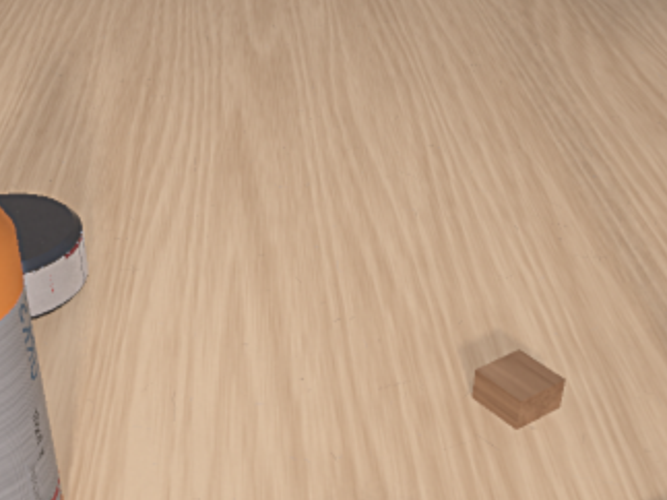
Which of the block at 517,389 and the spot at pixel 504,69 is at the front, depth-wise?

block at 517,389

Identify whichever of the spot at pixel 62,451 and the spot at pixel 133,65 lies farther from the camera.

spot at pixel 133,65

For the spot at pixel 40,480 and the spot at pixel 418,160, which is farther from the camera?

spot at pixel 418,160

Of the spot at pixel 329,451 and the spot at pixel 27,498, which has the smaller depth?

spot at pixel 27,498

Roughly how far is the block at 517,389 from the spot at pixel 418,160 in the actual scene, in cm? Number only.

24.7

